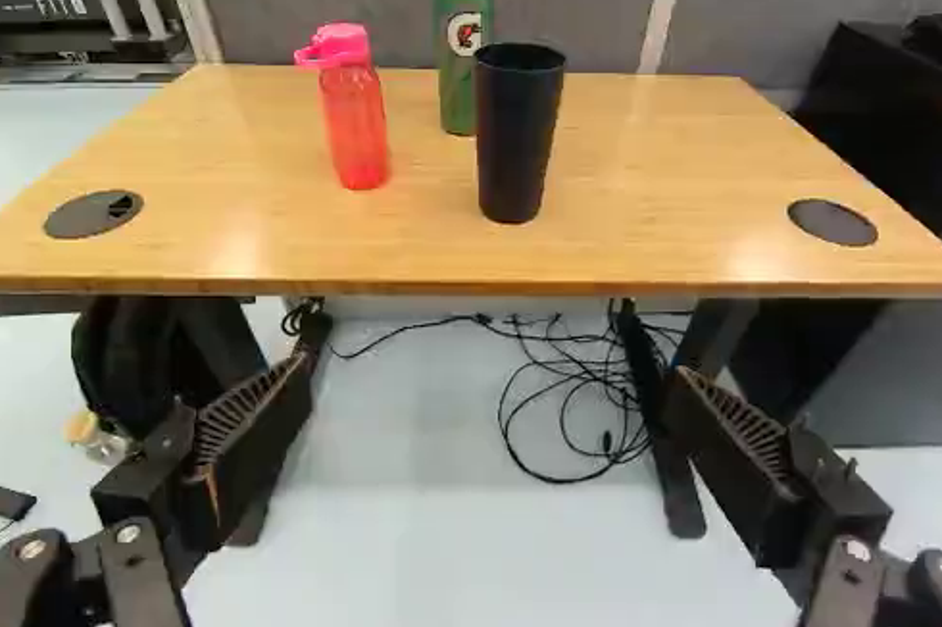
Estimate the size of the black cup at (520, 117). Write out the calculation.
Real span ≈ 18.4 cm
Opposite edges: (520, 43), (520, 222)
Span in the image = 222 − 43 = 179 px
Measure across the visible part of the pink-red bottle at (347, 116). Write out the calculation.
Real span ≈ 17.8 cm
Opposite edges: (325, 25), (366, 189)
Span in the image = √((366 − 325)² + (189 − 25)²) = 169 px
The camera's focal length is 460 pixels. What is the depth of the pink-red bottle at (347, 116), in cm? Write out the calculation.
Distance from the camera = focal length × real span / span in the image = 460 × 17.8 / 169 = 48.4 cm
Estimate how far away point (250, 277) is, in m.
0.441
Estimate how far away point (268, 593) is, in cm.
82.1
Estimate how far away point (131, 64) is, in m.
2.814
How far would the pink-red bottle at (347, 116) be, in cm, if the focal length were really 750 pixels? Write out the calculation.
Distance from the camera = focal length × real span / span in the image = 750 × 17.8 / 169 = 79.0 cm
